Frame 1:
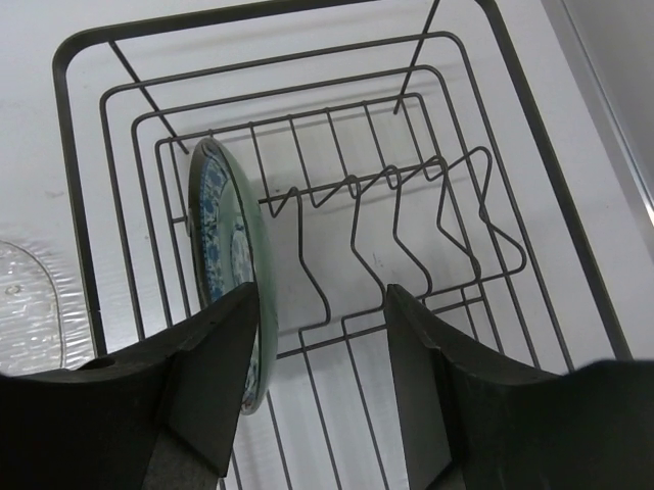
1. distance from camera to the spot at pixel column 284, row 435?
28.1 centimeters
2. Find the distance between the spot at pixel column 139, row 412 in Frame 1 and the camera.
6.4 centimeters
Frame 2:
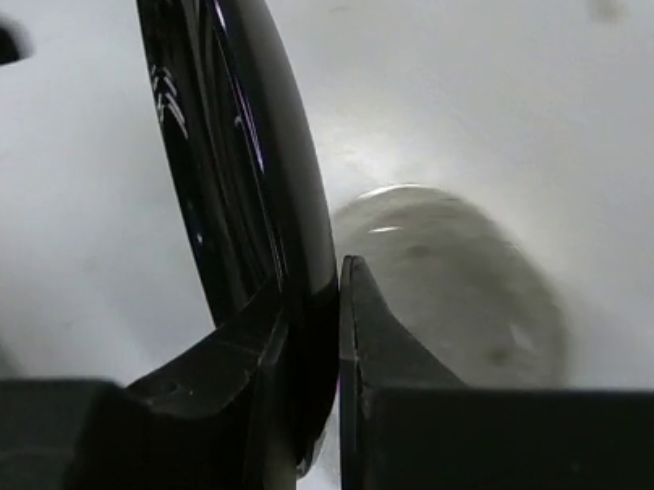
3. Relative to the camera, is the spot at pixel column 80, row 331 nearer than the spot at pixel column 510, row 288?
no
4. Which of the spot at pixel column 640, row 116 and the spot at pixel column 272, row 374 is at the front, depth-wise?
the spot at pixel column 272, row 374
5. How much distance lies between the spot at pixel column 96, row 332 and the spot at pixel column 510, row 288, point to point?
24.9 centimeters
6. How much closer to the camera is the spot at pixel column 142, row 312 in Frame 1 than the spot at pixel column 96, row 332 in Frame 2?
11.2 centimeters
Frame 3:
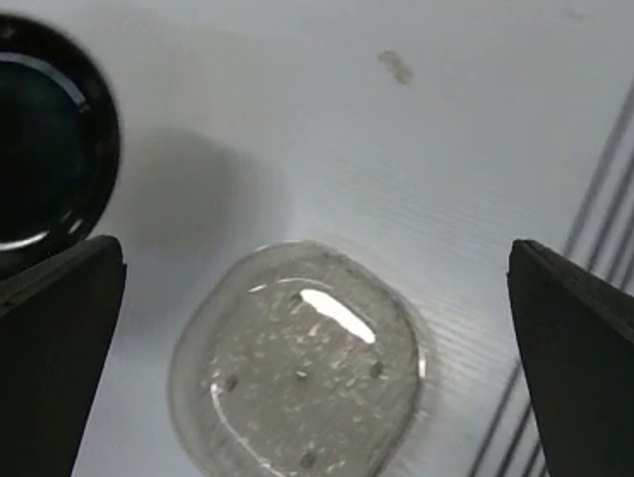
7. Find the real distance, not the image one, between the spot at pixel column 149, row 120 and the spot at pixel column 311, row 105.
12.7 centimeters
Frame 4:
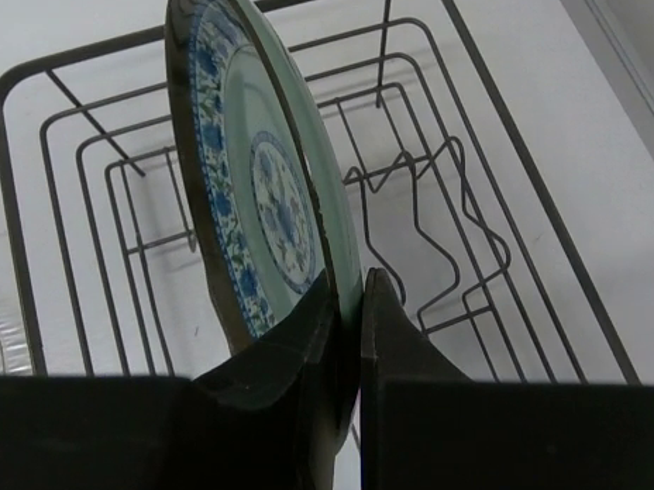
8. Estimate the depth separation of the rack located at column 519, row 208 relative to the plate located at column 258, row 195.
17.3 centimeters
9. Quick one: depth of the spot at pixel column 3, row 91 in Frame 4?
28.9 centimeters
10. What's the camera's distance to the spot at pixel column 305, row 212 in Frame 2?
11.2 centimeters
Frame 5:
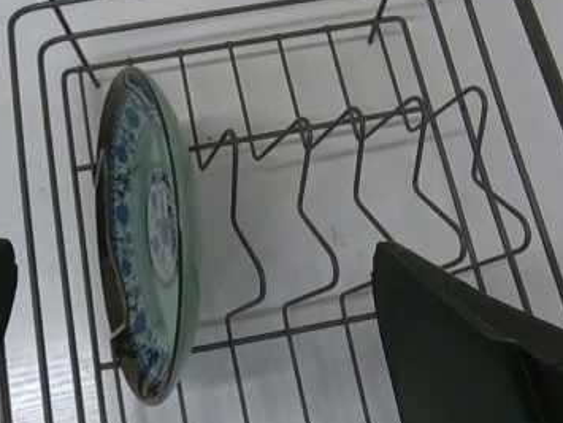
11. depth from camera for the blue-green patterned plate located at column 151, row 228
29.5 centimeters
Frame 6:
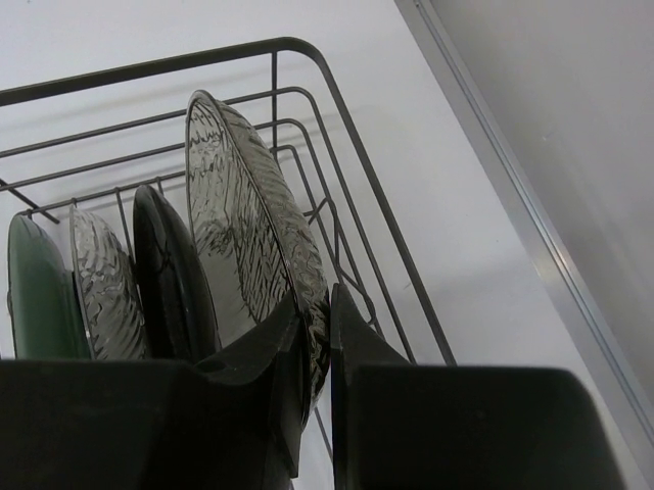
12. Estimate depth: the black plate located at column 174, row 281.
16.8 centimeters
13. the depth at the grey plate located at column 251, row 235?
16.8 centimeters
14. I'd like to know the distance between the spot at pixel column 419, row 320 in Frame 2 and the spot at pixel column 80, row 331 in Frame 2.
21.5 centimeters
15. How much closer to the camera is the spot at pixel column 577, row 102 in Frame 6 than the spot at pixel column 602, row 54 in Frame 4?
8.8 centimeters
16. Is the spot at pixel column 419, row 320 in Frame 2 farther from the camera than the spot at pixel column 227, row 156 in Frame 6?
yes
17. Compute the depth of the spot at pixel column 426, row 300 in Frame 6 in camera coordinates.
21.1 centimeters
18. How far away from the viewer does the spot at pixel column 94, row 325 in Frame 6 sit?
17.0 centimeters
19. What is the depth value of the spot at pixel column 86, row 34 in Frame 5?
34.7 centimeters
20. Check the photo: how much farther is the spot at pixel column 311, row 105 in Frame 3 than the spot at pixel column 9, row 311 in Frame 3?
34.3 centimeters
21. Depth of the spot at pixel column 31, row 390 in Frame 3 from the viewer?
11.1 centimeters
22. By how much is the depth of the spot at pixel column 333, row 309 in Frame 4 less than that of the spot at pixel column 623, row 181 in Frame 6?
20.9 centimeters
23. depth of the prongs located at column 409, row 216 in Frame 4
38.2 centimeters
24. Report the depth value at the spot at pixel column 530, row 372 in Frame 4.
35.0 centimeters
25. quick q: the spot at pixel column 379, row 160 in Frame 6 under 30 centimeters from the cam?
no
